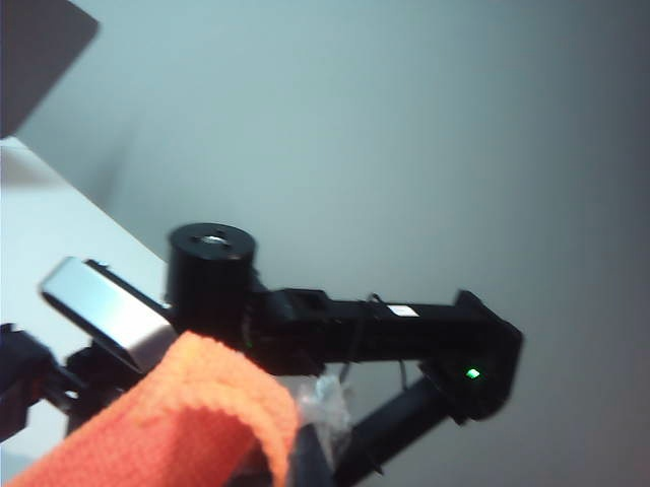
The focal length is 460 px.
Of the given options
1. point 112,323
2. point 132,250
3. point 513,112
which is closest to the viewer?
point 112,323

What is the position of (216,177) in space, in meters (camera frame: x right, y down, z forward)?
(-0.329, -0.191, 1.301)

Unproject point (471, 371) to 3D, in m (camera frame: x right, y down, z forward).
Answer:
(0.149, 0.137, 0.497)

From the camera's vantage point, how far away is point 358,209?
1.30m

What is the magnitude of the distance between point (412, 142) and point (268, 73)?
1.420 feet

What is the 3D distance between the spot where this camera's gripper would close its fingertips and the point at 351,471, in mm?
446

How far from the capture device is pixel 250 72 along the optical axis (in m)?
1.25

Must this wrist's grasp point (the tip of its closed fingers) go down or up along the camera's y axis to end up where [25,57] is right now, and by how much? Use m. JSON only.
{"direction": "up", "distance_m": 0.370}

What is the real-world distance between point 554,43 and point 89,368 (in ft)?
4.08

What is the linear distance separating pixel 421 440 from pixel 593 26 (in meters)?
1.19

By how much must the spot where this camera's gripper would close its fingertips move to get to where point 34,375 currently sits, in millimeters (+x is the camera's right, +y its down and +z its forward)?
(-165, 38, 174)

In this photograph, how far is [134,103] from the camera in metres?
1.28

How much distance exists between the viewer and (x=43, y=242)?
0.81 meters

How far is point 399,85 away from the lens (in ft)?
4.03

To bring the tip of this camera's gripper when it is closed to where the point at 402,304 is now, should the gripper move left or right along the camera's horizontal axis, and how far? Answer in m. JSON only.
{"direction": "right", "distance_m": 0.081}

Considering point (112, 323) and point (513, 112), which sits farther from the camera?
point (513, 112)

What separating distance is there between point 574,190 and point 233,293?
3.773ft

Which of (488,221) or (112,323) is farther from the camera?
(488,221)

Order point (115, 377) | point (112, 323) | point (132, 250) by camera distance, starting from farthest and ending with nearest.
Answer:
point (132, 250) → point (115, 377) → point (112, 323)

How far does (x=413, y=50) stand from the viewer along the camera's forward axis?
120.3 cm

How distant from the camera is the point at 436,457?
1.37 meters

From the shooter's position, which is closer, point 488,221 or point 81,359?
point 81,359

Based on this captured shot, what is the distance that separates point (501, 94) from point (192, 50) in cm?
82.5

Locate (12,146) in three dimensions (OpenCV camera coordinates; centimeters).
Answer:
(-71.2, -21.8, 102.6)

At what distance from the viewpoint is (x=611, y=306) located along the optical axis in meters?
1.28

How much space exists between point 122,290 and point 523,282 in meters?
1.24

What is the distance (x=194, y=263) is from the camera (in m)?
0.31
